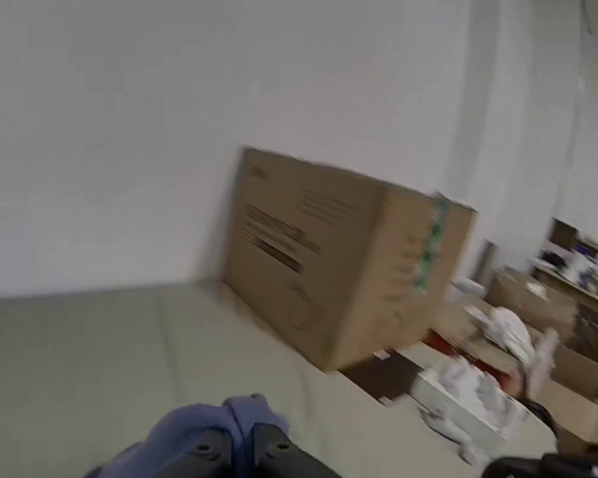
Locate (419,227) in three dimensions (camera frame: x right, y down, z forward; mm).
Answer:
(309, -34, 856)

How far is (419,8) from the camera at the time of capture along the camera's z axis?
1497 millimetres

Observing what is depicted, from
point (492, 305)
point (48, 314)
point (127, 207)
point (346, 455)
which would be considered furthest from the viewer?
point (492, 305)

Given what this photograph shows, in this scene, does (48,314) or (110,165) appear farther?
(110,165)

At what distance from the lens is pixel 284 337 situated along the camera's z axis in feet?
3.187

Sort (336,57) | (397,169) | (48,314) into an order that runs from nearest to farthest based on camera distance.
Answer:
(48,314) → (336,57) → (397,169)

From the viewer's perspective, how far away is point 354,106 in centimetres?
143.1

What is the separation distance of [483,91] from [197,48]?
6.062 feet

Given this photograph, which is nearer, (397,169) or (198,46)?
(198,46)

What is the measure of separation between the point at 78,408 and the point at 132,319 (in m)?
0.364

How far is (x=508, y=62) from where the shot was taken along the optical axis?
80.31 inches

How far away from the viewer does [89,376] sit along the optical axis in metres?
0.580

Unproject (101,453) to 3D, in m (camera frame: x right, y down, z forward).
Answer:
(-0.313, 0.347, 0.419)

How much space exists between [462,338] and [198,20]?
1391 millimetres

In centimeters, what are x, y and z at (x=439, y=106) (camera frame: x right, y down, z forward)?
(82.0, -77.4, 183.2)

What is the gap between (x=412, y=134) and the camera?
175.5 cm

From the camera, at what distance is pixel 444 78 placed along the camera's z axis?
70.63 inches

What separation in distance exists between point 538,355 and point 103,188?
1599 millimetres

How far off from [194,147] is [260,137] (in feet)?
0.830

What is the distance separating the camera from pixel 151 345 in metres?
0.755

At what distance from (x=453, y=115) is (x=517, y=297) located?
112.8 centimetres

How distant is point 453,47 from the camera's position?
176.8cm
